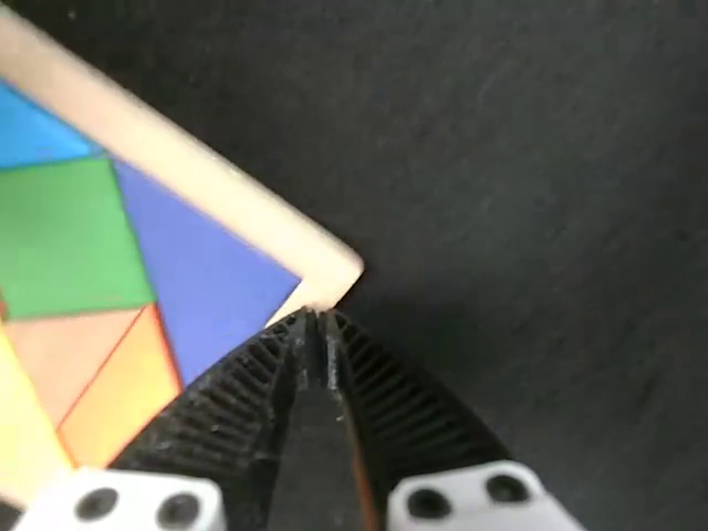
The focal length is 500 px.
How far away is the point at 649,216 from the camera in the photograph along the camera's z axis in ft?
0.390

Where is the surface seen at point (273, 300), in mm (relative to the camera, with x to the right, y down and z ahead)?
(-19, 11, 127)

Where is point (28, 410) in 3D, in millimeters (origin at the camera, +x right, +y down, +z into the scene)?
(-89, 43, 141)

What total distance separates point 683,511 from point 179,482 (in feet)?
0.525

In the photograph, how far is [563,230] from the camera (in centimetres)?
12.0

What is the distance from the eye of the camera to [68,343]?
0.132 m

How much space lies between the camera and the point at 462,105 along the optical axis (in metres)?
0.109

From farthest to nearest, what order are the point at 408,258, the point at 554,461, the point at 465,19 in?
the point at 554,461 → the point at 408,258 → the point at 465,19

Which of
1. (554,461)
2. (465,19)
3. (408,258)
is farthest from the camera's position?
(554,461)

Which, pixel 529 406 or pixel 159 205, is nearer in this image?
pixel 159 205

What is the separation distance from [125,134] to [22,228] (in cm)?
3.5

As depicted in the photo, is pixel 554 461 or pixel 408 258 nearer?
pixel 408 258

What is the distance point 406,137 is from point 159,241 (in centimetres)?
6.3

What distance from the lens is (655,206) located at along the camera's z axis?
11.8 centimetres

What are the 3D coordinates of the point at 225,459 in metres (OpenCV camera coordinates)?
(-0.021, 0.034, 0.085)

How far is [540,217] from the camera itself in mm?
119

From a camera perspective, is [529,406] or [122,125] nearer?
[122,125]

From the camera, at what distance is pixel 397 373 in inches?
4.11

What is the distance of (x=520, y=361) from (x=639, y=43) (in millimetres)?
80

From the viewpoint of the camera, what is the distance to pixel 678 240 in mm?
121

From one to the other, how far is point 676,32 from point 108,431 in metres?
0.171

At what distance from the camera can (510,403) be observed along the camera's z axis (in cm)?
14.0

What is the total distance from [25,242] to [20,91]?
3.5 cm
